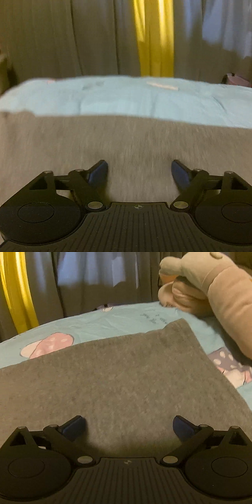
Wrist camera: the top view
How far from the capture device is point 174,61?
86.5 centimetres

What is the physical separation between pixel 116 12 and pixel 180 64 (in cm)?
56.2

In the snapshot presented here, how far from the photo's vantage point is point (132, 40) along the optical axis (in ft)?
2.805

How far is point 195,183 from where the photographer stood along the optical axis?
0.256 feet

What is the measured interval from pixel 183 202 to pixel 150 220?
2.1 centimetres

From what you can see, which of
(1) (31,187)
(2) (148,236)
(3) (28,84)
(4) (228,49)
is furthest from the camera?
(4) (228,49)

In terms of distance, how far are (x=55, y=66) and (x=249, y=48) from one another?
1528 millimetres

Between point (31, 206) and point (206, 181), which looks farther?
point (206, 181)

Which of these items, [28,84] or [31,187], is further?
[28,84]

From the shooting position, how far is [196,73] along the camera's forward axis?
89.4cm

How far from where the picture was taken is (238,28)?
645 mm

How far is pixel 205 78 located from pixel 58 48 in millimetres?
1112

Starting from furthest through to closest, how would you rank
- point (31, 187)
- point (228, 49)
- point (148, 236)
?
point (228, 49) > point (31, 187) > point (148, 236)

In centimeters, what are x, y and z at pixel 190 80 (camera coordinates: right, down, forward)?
(45.3, -33.0, 92.8)

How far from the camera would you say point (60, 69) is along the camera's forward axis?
0.965 metres

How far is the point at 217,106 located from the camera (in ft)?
0.761

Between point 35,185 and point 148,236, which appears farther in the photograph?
point 35,185

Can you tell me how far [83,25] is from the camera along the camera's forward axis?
778 mm

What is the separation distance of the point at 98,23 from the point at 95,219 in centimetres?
102.3

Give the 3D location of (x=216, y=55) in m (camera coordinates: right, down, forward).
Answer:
(0.636, -0.525, 0.813)

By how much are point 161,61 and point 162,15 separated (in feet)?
1.084

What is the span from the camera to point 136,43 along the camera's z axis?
872 millimetres

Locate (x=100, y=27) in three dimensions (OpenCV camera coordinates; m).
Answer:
(-0.182, -0.645, 0.782)
